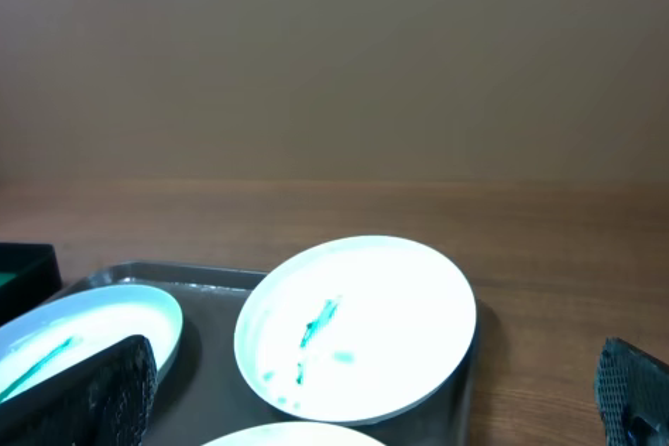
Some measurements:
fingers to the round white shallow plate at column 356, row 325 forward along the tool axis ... 8 inches.
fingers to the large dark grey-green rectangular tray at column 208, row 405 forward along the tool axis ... 6 inches.
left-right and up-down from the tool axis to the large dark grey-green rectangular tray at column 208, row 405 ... Left by 5 inches, down by 8 inches.
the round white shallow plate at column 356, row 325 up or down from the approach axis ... Down.
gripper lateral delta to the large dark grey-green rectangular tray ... Left by 5 inches.
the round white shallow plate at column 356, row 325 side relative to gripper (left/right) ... Left.
